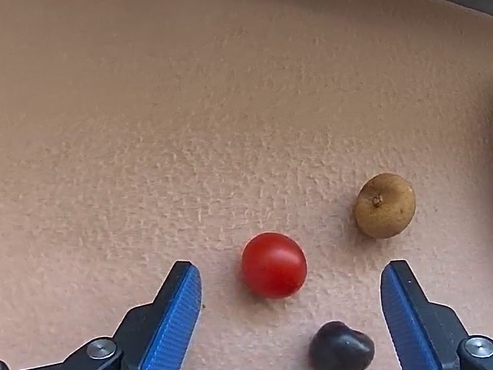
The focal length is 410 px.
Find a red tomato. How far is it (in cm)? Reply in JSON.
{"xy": [273, 261], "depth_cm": 14.0}
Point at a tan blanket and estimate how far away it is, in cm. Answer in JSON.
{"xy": [6, 133], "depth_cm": 13.5}
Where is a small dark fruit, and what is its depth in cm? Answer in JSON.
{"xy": [339, 353], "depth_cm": 13.7}
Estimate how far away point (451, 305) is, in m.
0.18
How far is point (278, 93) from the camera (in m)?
0.19
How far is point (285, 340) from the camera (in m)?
0.15
